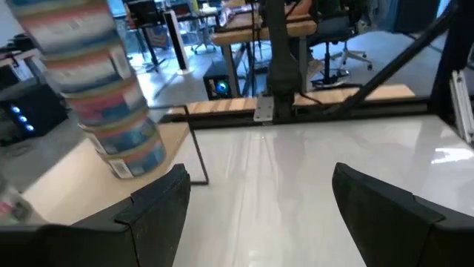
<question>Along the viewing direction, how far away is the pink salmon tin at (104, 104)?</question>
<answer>The pink salmon tin at (104, 104) sits about 26.3 cm away.</answer>
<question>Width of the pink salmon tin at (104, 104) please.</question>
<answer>About 3.9 cm.</answer>
